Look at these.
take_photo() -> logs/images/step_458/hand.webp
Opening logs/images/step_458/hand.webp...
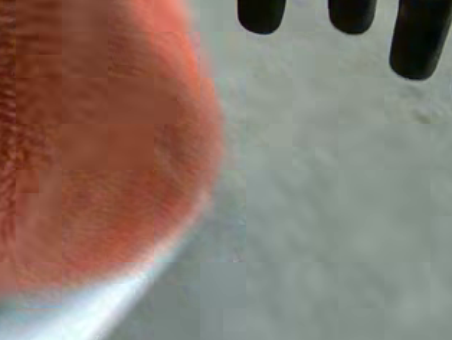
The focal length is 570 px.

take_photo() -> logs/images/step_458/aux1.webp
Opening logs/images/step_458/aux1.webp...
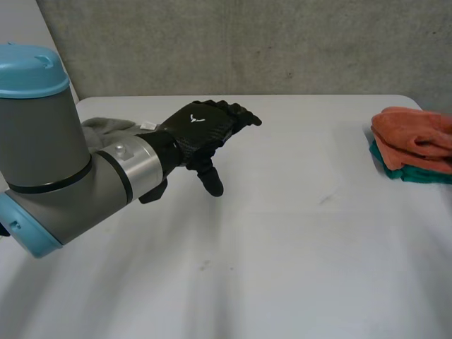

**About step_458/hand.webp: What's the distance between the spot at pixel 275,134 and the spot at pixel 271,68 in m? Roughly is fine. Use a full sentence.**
Between the spot at pixel 275,134 and the spot at pixel 271,68, the distance is 0.06 m.

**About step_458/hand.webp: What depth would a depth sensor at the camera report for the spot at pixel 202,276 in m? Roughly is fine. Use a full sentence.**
The estimated depth of the spot at pixel 202,276 from the camera is 0.60 m.

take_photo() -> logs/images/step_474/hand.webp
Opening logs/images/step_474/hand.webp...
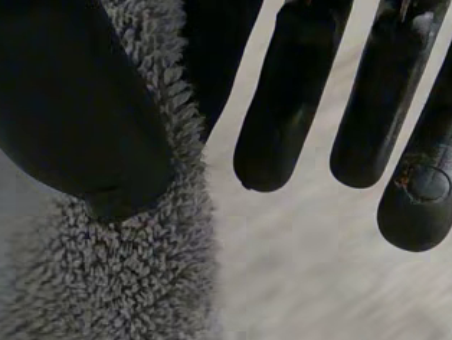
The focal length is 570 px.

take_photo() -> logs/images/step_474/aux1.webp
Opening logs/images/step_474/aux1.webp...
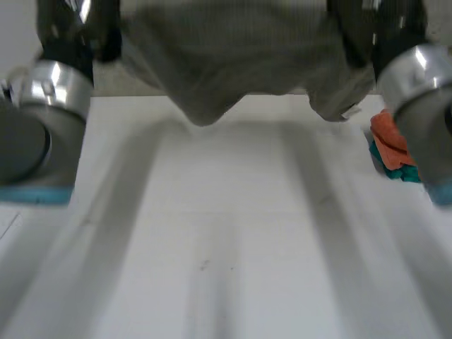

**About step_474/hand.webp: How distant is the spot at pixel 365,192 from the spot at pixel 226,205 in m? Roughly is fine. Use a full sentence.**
Going straight from the spot at pixel 226,205 to the spot at pixel 365,192 covers 0.16 m.

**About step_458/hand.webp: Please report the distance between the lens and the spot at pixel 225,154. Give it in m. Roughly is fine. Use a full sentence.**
The distance from the camera to the spot at pixel 225,154 comes out to 0.57 m.

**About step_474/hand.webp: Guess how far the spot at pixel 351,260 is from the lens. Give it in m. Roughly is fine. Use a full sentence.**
The distance from the camera to the spot at pixel 351,260 is 0.61 m.

